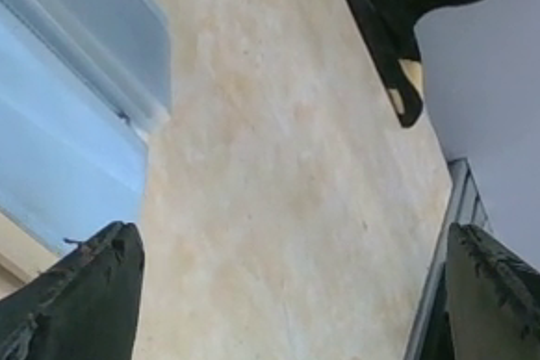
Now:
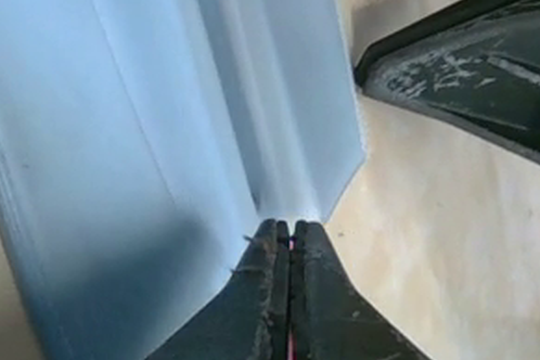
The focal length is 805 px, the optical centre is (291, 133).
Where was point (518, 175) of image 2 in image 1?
[345, 194]
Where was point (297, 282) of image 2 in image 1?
on the gripper
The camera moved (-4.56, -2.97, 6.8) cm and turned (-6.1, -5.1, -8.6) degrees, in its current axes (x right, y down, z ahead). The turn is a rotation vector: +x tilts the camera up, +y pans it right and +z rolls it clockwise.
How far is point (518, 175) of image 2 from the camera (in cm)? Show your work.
Match in image 1: (345, 194)
Lens distortion: small
Without the rotation = (345, 194) rotated by (6.1, 5.1, 8.6) degrees = (414, 121)
Parallax in x = 414 - 518 = -104 px
Pixels from centre = 414 - 291 = 123 px
Depth = (focal length × move right - pixels from centre × move ahead) / parallax = (805 × (-4.56) - 123 × 6.8) / (-104) = (-3670.8 - 836.4) / (-104) = -4507.2 / (-104) = 43.3 cm
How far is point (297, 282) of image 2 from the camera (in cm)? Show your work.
Match in image 1: it moves with the camera, so can't triangulate
Estimated depth ≈ 11.4 cm
